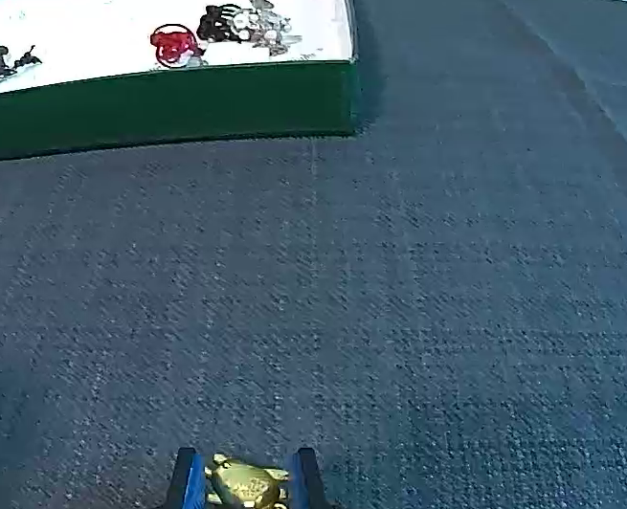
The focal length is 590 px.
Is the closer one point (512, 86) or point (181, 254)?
point (181, 254)

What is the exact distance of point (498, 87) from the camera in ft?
0.91

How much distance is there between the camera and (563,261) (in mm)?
190

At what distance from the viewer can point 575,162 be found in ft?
0.77

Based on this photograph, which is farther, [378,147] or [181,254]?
[378,147]

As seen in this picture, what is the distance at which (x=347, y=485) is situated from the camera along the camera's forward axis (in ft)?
0.44

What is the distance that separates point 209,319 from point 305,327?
29 mm

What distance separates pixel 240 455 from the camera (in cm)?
14.1

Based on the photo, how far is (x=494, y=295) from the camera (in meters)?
0.18

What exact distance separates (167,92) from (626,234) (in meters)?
0.19

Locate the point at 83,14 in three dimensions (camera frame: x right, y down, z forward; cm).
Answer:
(-16.2, -18.1, 38.5)

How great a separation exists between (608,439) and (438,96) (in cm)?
18.1

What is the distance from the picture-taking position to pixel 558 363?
16.0cm

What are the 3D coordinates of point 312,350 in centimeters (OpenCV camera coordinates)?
(0.0, 2.7, 16.5)

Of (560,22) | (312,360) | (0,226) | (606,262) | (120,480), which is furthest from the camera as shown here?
(560,22)

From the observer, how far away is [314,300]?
179 mm

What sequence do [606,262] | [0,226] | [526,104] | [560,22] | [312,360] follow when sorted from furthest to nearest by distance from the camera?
[560,22] → [526,104] → [0,226] → [606,262] → [312,360]

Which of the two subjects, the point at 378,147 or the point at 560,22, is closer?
the point at 378,147

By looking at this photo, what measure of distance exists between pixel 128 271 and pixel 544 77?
234mm

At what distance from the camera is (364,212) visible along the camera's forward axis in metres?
0.21

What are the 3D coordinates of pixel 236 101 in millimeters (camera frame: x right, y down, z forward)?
(-30, -62, 232)

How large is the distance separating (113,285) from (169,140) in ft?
0.28

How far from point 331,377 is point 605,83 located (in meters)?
0.24
